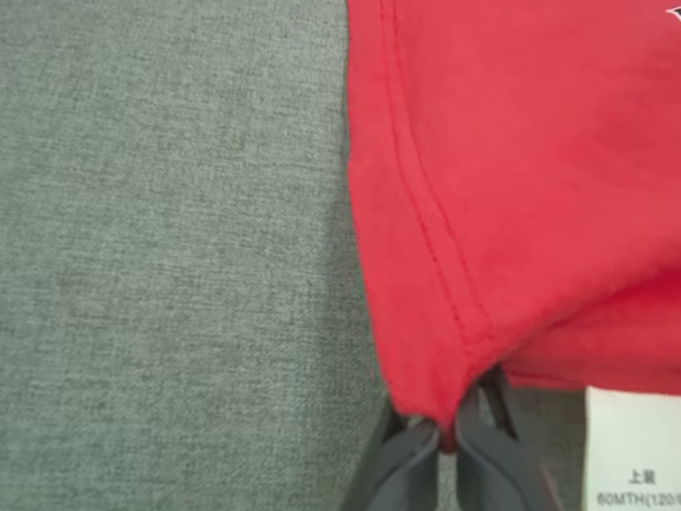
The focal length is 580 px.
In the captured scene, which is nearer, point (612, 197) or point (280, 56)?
point (612, 197)

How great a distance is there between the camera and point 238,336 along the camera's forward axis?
0.135 meters

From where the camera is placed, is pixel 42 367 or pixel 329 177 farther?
pixel 329 177

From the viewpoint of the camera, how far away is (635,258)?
14.1cm

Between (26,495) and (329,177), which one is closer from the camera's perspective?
(26,495)

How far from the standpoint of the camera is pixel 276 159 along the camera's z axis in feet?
0.532

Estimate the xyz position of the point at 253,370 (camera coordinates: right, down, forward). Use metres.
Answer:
(-0.019, 0.026, 0.131)

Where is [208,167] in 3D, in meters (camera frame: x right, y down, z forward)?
(-0.034, -0.023, 0.158)

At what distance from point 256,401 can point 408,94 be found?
0.333 feet

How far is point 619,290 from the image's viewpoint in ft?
0.453

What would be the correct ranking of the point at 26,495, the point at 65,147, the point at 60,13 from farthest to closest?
the point at 60,13
the point at 65,147
the point at 26,495

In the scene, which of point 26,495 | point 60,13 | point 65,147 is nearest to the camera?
point 26,495

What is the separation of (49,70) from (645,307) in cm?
17.1

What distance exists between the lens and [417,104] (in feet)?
0.576

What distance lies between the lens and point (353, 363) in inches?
5.23

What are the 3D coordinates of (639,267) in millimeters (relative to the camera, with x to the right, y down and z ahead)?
(78, 3, 140)

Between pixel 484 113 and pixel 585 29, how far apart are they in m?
0.078

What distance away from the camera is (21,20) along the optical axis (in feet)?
0.595

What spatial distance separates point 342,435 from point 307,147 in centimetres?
8.1

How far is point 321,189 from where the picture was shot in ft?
0.520

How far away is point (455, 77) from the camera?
18.8 cm

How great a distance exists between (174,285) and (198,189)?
28 mm
